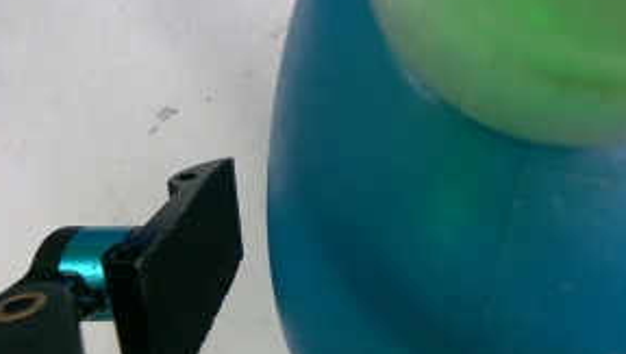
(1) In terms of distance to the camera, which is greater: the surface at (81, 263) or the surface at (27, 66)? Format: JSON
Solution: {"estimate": "surface at (27, 66)"}
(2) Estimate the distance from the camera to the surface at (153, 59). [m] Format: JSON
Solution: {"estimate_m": 0.240}
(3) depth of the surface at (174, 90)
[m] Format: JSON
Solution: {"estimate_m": 0.235}
